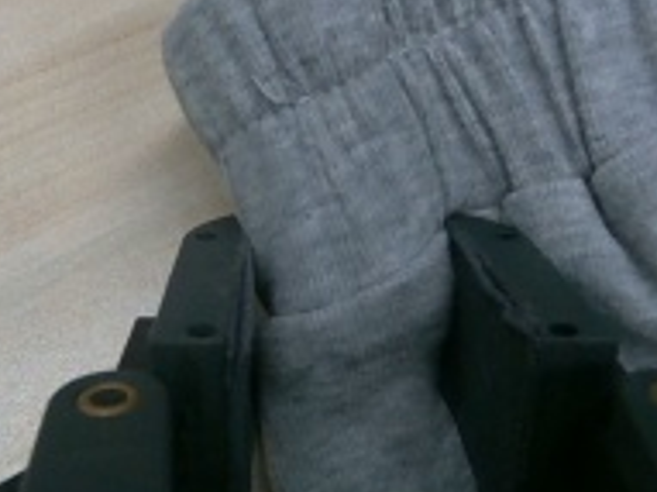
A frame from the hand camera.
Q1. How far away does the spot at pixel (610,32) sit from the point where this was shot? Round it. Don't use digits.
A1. Ten centimetres.

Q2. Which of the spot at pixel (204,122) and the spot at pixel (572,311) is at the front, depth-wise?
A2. The spot at pixel (572,311).

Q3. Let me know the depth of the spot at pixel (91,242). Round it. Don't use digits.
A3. Twelve centimetres.

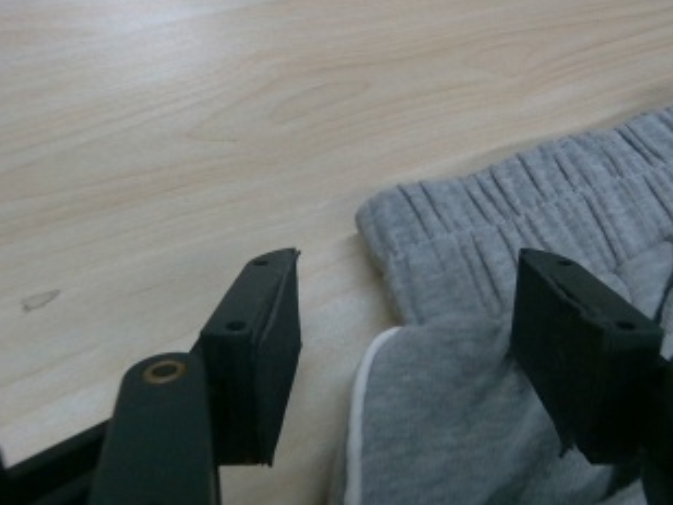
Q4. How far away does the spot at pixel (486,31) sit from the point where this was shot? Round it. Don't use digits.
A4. Eighteen centimetres.

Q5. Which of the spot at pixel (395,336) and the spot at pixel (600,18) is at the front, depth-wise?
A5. The spot at pixel (395,336).

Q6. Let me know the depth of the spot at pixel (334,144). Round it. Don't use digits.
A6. Sixteen centimetres.

